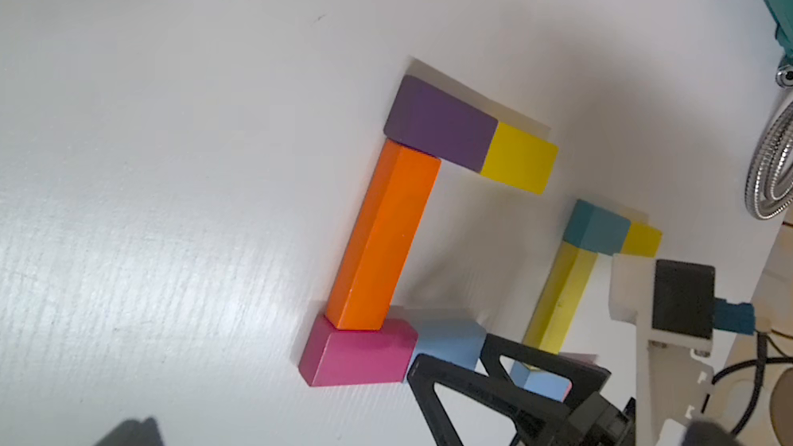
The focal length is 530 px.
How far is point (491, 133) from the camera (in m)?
0.284
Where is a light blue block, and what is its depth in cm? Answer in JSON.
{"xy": [451, 339], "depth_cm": 32.8}
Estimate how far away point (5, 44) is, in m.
0.162
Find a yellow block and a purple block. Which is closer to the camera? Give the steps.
Yellow block: at (520, 157), depth ≈ 30.3 cm
Purple block: at (435, 124), depth ≈ 25.9 cm
Depths: 25.9 < 30.3
Closer to the camera: purple block
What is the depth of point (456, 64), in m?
0.275
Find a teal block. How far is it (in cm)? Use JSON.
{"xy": [594, 230], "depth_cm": 37.7}
